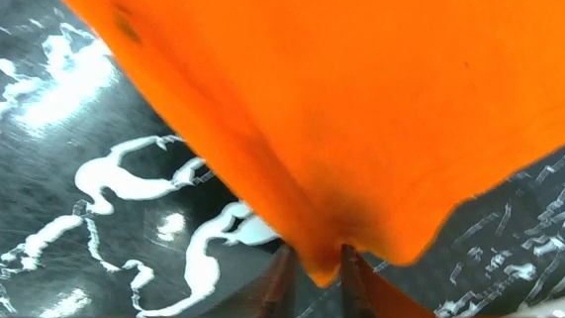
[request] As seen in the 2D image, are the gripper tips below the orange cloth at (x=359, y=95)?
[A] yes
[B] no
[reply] [A] yes
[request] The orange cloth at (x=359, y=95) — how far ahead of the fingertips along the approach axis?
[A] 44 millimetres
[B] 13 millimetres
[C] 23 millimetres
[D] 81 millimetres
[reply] [C] 23 millimetres
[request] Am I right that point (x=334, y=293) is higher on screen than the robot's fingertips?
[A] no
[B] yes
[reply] [A] no
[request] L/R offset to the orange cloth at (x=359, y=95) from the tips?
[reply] Right by 14 millimetres
